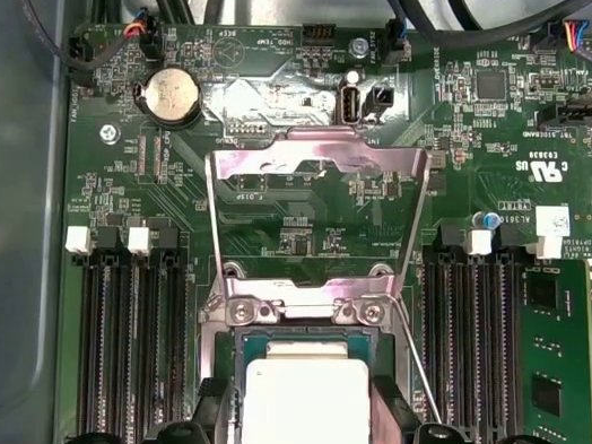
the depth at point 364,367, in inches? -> 6.0
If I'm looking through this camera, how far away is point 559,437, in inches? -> 5.8
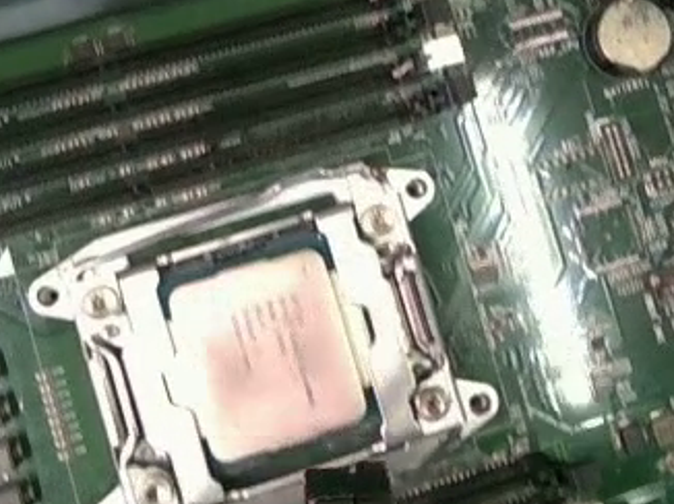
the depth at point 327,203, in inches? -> 8.0
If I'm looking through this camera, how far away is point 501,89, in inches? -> 8.4
